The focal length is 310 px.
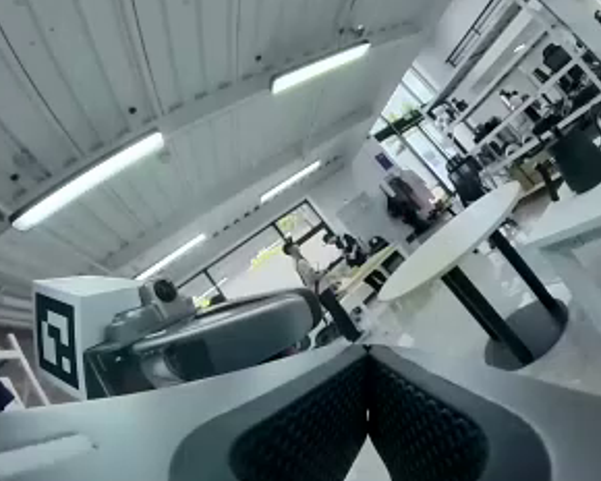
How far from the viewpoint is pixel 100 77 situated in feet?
5.807

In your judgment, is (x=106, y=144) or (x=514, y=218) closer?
(x=106, y=144)

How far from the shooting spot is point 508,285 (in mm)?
2237

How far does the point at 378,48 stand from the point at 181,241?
3.719 metres

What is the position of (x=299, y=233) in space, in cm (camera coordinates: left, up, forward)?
(2.1, 11.7, 535.8)

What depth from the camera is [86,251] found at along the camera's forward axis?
3.426 m

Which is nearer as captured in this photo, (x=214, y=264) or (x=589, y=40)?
(x=589, y=40)

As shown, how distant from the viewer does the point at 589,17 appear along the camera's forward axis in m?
1.686

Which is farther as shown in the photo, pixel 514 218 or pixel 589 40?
pixel 514 218

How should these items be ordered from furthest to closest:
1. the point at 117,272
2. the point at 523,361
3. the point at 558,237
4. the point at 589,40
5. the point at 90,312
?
the point at 117,272
the point at 589,40
the point at 523,361
the point at 558,237
the point at 90,312

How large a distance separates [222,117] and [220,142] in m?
0.409

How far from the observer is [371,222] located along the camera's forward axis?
533.5 cm

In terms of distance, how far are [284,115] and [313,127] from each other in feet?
3.071

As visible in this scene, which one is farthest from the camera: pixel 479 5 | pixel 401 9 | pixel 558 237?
pixel 479 5

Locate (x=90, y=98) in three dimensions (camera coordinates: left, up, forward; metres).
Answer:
(1.463, 0.883, 1.857)

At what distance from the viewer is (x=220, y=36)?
6.759 feet

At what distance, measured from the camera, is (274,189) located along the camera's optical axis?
4.932 m

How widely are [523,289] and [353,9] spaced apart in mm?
3012

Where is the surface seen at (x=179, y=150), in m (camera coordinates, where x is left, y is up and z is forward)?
(1.227, 0.856, 3.019)

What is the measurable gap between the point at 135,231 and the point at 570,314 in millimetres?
4292

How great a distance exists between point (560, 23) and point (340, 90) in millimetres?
2851

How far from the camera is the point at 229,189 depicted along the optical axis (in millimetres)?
4314

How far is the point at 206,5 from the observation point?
1744 millimetres
